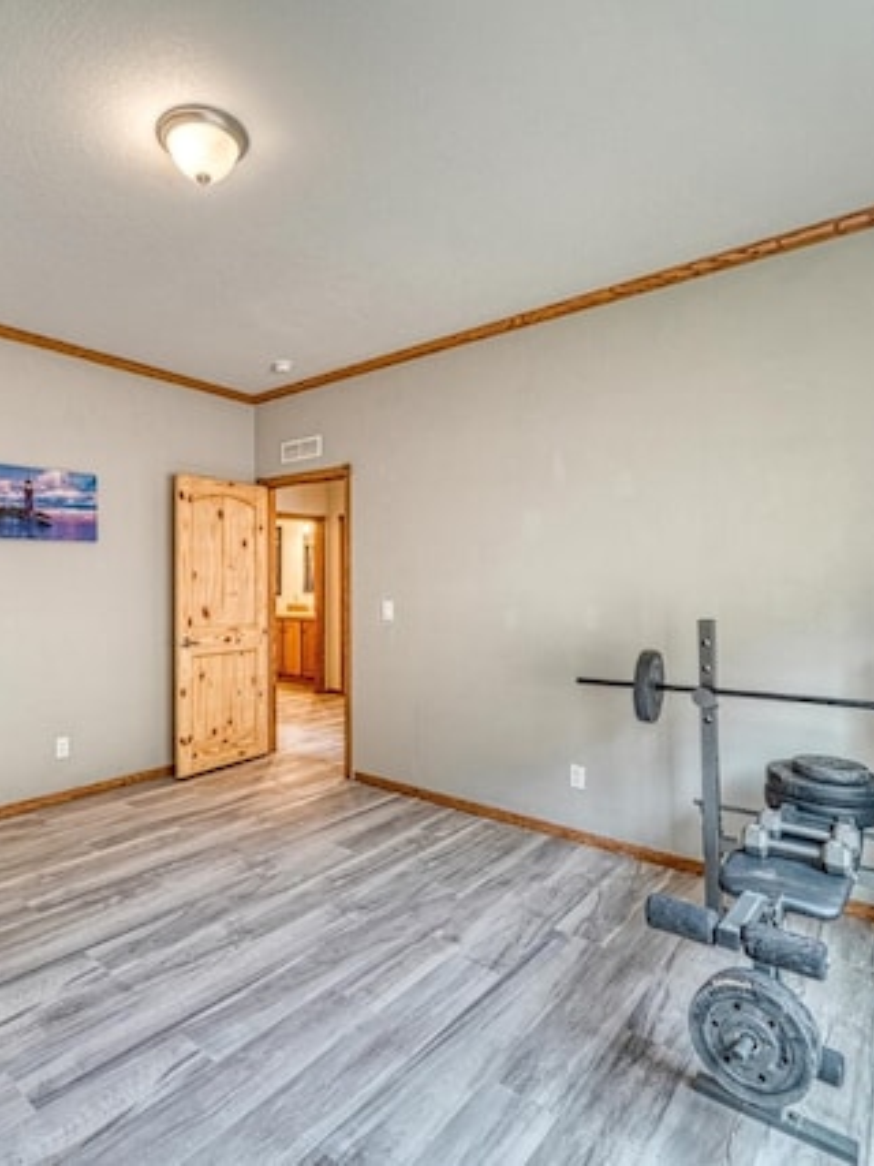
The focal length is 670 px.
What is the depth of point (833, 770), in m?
2.361
